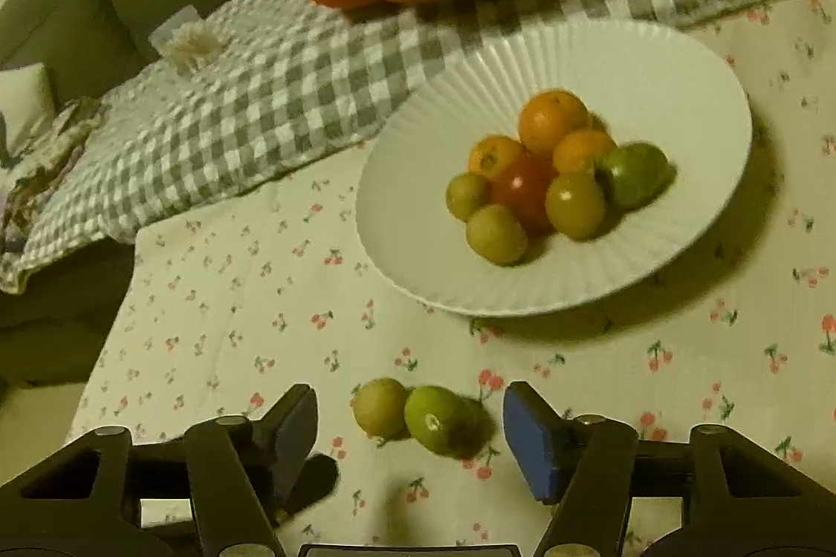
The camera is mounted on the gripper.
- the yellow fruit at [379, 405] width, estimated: 0.024m
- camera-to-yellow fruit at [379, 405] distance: 0.239m
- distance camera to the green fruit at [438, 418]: 0.220m
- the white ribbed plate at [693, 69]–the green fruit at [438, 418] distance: 0.215m
